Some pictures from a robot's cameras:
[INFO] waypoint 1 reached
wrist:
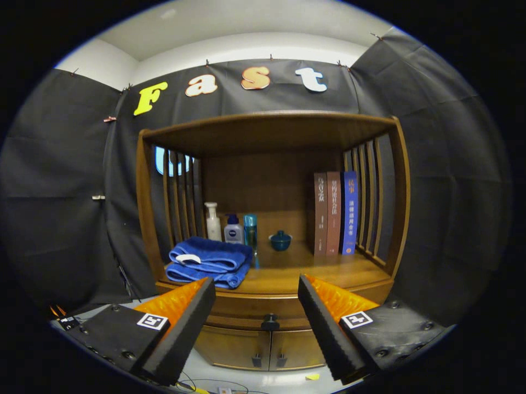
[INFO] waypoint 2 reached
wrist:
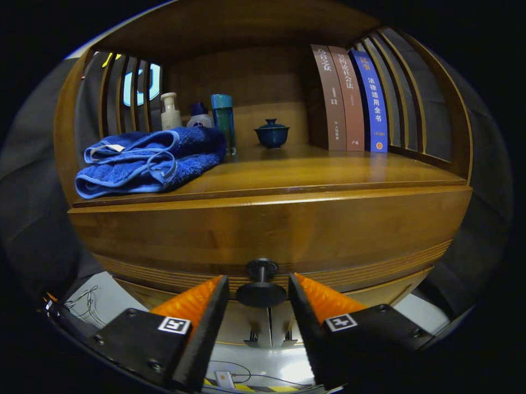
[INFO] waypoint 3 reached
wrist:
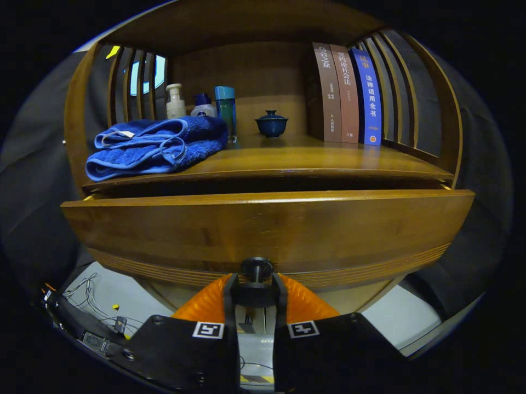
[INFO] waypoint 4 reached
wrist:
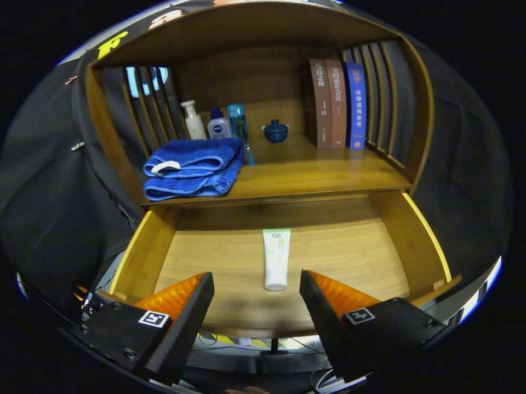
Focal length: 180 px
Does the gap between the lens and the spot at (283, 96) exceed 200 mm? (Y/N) Y
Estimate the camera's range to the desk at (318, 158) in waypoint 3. 183 mm
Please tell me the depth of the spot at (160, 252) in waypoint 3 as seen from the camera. 138 mm
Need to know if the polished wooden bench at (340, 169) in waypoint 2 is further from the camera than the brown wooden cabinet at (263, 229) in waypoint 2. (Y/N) Y
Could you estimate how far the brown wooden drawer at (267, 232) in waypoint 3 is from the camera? 121 mm
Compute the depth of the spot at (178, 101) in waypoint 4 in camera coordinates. 444 mm
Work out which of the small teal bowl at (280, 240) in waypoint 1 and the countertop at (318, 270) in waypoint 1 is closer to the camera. The countertop
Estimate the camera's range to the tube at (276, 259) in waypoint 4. 297 mm
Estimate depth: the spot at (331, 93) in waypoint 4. 305 mm
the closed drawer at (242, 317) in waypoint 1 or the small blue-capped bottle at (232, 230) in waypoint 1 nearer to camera The closed drawer
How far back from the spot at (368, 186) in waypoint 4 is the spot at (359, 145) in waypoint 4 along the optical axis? 120 mm
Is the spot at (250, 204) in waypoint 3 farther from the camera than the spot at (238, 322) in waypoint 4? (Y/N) N
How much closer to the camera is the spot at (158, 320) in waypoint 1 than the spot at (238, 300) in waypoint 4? 200 mm
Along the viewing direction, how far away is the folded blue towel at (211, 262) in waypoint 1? 359 mm
